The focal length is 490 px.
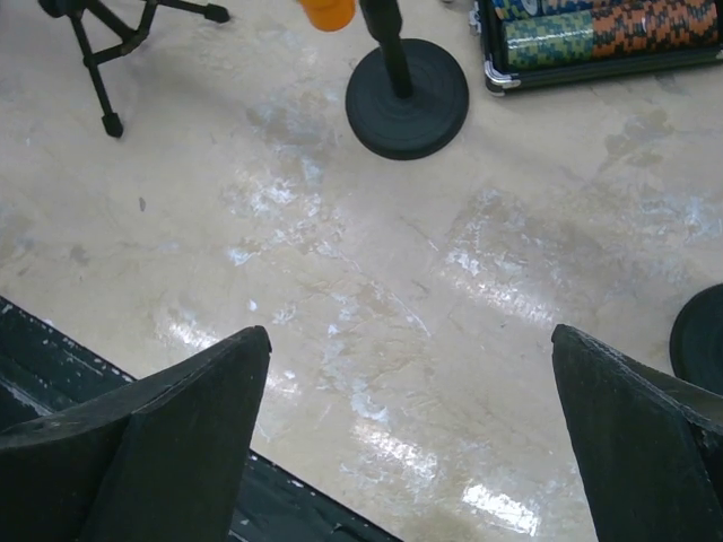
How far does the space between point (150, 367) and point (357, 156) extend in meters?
0.27

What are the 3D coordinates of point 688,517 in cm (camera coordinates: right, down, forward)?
(5.1, 3.9, 7.1)

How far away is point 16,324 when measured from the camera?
0.50 meters

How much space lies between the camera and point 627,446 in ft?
0.30

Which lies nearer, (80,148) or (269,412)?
(269,412)

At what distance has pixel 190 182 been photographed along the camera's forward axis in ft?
1.57

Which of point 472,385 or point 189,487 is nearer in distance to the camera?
point 189,487

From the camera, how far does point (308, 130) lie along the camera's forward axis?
18.11 inches

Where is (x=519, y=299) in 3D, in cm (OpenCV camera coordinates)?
(13.1, 2.4, 39.6)

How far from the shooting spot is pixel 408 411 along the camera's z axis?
15.92 inches

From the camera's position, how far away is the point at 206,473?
0.10 meters

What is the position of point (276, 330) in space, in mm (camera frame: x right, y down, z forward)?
(-74, 52, 440)

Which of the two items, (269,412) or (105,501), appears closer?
(105,501)

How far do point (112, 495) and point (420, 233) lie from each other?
1.201 feet

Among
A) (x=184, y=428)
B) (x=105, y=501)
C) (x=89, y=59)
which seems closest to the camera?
(x=105, y=501)

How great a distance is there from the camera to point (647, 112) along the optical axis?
1.286 ft

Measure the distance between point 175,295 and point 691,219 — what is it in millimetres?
452

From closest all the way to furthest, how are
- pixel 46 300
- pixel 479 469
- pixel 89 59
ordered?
pixel 479 469, pixel 89 59, pixel 46 300

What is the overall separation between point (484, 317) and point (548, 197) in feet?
0.38

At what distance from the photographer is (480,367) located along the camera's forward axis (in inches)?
15.58

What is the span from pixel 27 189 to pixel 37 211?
0.03 meters

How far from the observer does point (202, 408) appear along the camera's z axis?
0.327 feet

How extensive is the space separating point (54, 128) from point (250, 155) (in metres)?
0.21
